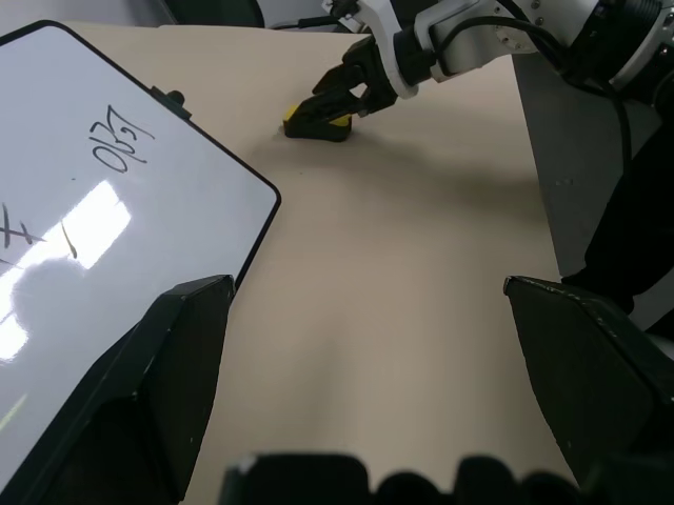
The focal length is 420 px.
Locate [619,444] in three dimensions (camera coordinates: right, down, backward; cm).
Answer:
(4.4, 3.0, -6.3)

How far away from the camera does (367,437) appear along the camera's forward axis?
21.4 cm

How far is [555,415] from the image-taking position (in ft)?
0.264

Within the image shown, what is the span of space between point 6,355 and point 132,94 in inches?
7.97

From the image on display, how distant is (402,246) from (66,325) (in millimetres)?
217

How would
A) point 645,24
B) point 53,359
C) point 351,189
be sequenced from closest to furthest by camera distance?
point 53,359
point 645,24
point 351,189

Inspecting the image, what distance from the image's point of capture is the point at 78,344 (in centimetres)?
20.4

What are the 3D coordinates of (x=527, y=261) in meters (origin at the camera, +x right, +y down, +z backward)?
(0.137, 0.005, -0.299)

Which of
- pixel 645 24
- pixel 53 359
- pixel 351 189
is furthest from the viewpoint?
pixel 351 189

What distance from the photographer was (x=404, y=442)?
21.2 cm

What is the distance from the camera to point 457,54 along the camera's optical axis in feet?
1.040

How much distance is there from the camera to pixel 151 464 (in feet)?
0.212

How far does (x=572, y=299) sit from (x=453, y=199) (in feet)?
0.927

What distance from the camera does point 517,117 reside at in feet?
1.449

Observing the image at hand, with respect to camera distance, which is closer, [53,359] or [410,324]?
[53,359]

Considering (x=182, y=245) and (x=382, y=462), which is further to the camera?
(x=182, y=245)

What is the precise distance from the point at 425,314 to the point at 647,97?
22.1 centimetres

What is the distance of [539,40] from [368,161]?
0.165 metres

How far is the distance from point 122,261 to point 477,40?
0.291 m

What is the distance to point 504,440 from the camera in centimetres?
21.1

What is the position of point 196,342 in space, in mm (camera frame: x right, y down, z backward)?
(-27, 17, -78)

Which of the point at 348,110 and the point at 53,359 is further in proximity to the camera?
the point at 348,110

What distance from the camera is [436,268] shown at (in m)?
0.296
